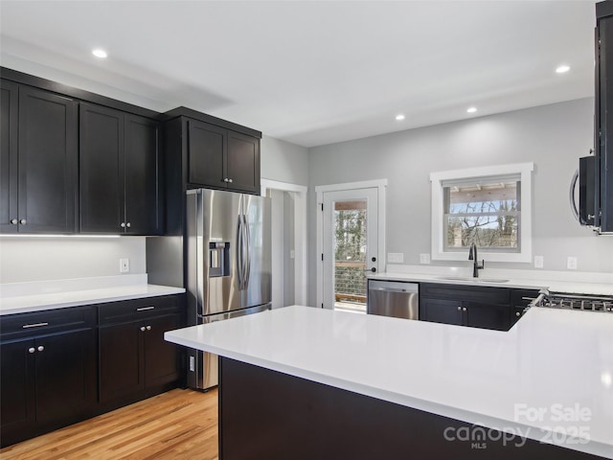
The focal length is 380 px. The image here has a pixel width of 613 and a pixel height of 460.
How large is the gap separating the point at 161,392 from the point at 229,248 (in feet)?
4.36

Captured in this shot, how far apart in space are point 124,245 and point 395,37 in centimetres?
283

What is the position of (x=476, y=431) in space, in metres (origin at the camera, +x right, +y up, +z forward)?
(0.46, -0.55, 1.03)

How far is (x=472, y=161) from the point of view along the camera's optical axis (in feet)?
13.5

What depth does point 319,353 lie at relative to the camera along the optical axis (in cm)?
131

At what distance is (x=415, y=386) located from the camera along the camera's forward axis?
1.01m

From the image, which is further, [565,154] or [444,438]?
[565,154]

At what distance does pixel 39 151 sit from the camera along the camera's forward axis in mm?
2678

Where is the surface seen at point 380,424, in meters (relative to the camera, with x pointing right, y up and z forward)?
(0.23, -0.60, 1.17)

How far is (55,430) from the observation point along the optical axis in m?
2.53

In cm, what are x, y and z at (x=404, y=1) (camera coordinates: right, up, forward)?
(55, 129, 213)

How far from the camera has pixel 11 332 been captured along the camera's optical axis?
232 centimetres

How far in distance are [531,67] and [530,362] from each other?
2.66m

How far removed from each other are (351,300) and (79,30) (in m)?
3.96

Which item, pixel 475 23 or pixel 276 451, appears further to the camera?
pixel 475 23

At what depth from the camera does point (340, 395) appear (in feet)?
4.12

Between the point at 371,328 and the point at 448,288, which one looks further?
the point at 448,288

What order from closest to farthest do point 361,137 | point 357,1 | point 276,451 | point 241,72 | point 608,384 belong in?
point 608,384 → point 276,451 → point 357,1 → point 241,72 → point 361,137

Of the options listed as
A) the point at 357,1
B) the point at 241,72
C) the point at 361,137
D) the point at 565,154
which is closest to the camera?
the point at 357,1

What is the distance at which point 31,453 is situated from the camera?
89.4 inches

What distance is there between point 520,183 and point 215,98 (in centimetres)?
316

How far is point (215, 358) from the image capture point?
3.28 m

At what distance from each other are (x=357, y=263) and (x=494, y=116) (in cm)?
230
